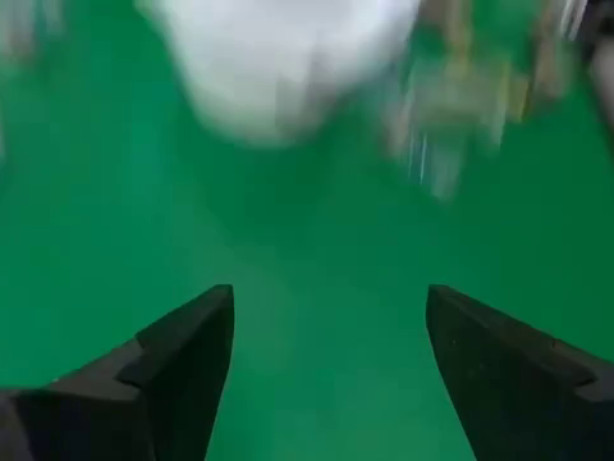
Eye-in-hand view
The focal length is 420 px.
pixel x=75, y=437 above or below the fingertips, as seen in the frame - Below
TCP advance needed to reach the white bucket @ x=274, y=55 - 10.5 cm
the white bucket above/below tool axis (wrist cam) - Up 6.7 cm
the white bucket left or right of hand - Left
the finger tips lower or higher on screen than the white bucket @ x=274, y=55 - Lower
